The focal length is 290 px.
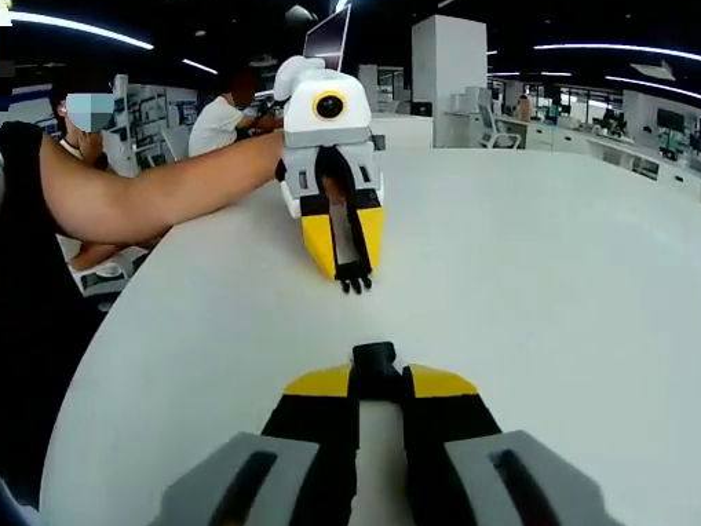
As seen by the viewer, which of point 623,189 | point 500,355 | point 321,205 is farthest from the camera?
point 623,189

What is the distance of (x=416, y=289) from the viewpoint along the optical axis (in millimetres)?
191

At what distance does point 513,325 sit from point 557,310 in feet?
0.126

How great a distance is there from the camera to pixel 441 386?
9.0cm

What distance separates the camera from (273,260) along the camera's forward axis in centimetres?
23.8

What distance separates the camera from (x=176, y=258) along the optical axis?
254 mm

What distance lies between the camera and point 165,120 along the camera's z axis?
15.916ft

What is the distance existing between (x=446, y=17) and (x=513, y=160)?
487.4 centimetres

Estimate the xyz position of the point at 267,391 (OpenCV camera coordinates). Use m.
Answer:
(-0.041, 0.063, 0.129)

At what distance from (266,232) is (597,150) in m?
2.923

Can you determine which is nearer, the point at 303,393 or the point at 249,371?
the point at 303,393

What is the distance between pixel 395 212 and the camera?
0.313 metres

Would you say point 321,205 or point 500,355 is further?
point 321,205

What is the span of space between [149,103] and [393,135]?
5.489m

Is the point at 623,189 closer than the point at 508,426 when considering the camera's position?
No

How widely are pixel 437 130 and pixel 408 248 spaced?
15.879 ft

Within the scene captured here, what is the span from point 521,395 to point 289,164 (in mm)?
244

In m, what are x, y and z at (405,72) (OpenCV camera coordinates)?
(1.056, -3.940, 4.997)

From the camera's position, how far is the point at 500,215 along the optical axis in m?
0.290

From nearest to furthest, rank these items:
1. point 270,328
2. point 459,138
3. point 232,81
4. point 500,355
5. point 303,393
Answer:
point 303,393 < point 500,355 < point 270,328 < point 232,81 < point 459,138

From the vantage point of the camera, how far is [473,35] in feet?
11.460

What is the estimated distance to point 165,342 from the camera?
0.157 m

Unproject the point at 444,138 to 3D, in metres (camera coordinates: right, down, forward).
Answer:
(1.521, -2.058, 4.306)
